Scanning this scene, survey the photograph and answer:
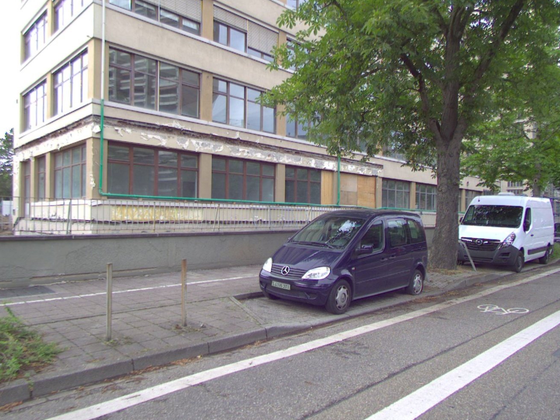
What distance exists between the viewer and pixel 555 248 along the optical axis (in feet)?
61.1

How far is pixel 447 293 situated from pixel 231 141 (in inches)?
651

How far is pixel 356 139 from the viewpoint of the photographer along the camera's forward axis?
16.0 meters

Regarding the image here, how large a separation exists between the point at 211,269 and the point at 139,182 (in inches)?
663

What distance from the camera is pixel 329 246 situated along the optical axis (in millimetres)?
7806

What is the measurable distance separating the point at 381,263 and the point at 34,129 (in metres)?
22.6

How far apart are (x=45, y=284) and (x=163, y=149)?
1331cm

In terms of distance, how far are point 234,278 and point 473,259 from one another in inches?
305

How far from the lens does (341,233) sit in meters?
9.25

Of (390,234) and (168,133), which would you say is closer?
(390,234)

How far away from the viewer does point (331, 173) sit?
1203 inches

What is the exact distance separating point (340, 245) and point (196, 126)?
15770mm

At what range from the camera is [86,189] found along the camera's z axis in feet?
59.6

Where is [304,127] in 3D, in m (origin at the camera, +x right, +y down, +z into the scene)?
(0.81, -2.65, 14.40)

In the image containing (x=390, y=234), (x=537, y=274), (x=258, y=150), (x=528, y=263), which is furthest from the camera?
(x=258, y=150)

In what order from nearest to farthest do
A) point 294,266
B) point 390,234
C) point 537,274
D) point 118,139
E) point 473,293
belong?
1. point 294,266
2. point 390,234
3. point 473,293
4. point 537,274
5. point 118,139

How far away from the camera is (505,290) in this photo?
9.90 metres

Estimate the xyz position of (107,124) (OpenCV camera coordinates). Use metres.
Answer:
(-7.70, -3.67, 18.38)

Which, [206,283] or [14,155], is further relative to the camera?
[14,155]

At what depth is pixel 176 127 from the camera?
2089 cm

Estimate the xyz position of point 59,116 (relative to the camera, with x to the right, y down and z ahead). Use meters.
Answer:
(-11.02, -4.50, 20.42)

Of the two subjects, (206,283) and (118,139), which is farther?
(118,139)

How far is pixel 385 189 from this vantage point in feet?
135
